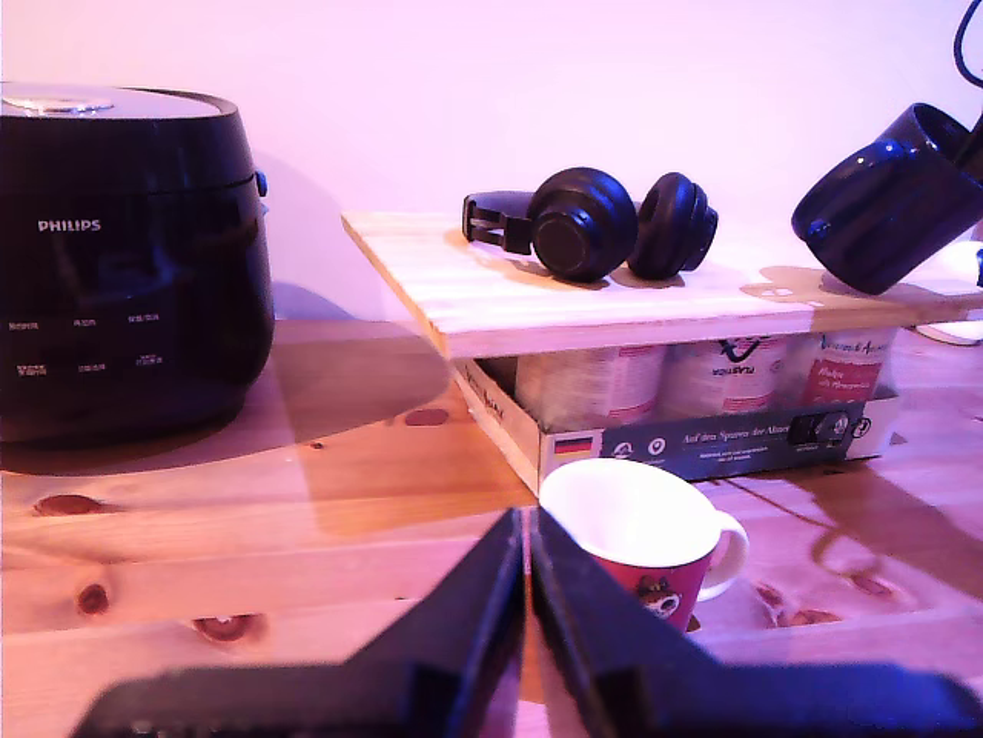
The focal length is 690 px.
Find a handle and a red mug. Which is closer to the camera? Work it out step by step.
Handle: pixel (722, 575), depth ≈ 36.2 cm
Red mug: pixel (639, 518), depth ≈ 32.7 cm
Depths: 32.7 < 36.2
Closer: red mug
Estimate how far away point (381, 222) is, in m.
0.58
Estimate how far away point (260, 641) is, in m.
0.34
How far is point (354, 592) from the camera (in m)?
0.38
